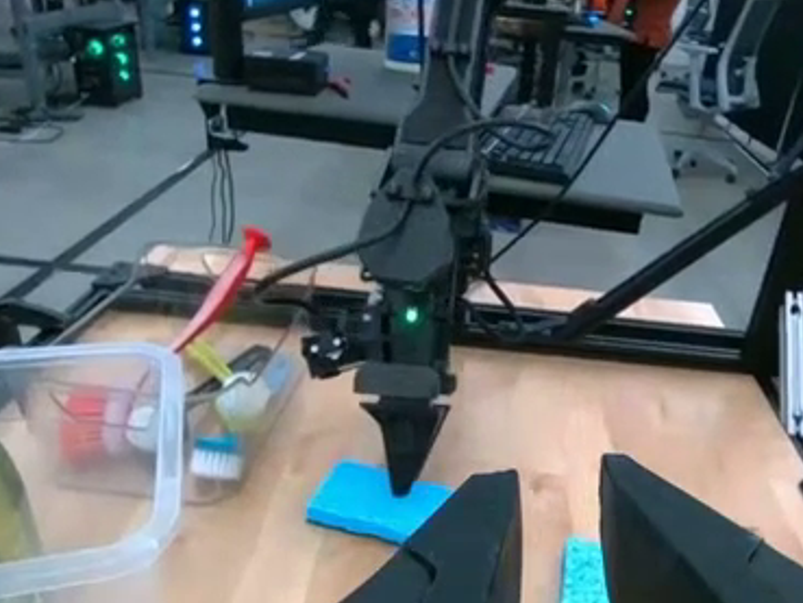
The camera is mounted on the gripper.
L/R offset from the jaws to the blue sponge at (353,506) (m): left by 0.110
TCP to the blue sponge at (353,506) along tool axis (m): 0.357
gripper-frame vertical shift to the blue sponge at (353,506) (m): down by 0.227
